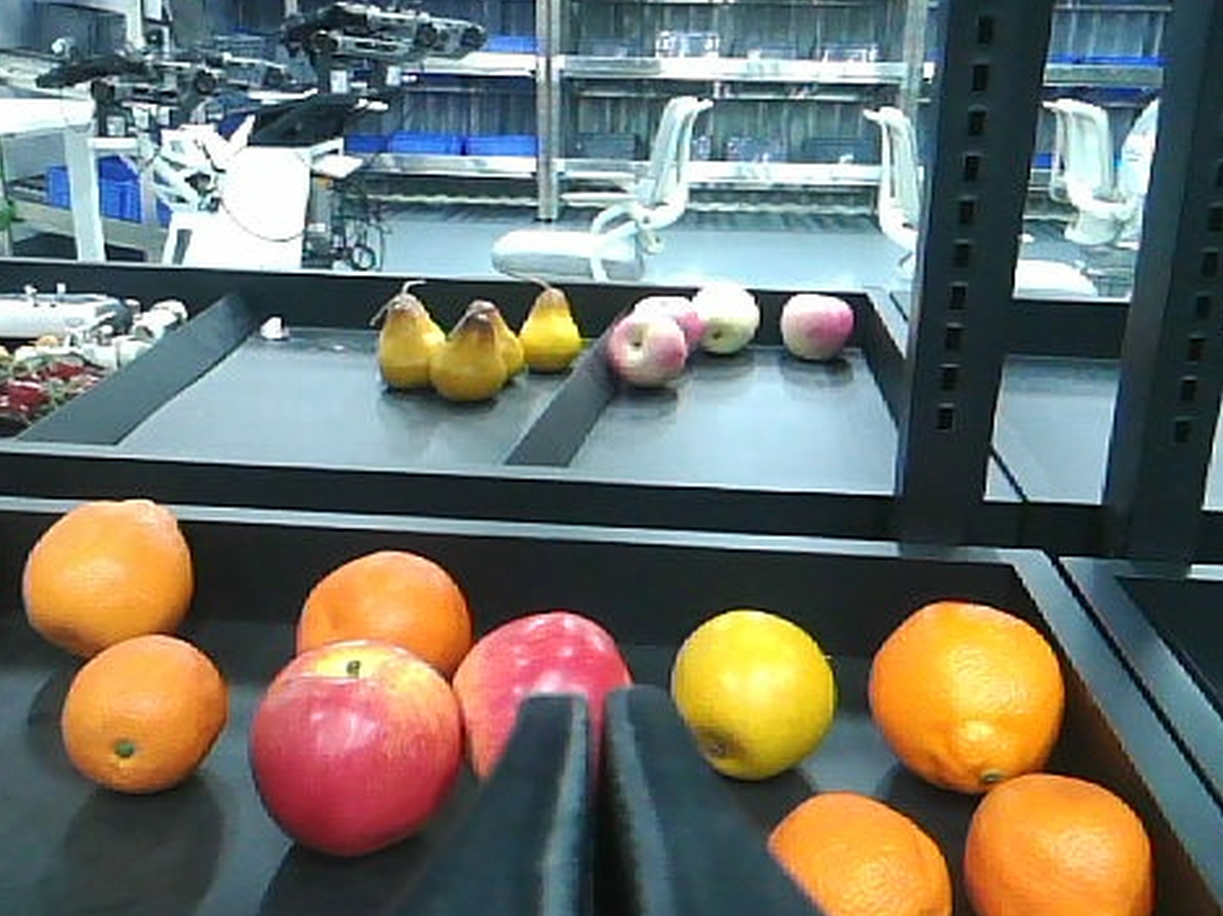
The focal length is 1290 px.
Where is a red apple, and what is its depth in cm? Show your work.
Pixel: (352, 745)
Edge pixels: (356, 641), (356, 854)
Apparent size = 854 − 641 = 213 px
Actual size ≈ 9.6 cm
Distance from the camera = focal length × actual size / apparent size = 1290 × 9.6 / 213 = 58.1 cm
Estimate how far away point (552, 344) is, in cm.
141.8
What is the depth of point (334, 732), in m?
0.559
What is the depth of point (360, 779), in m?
0.558
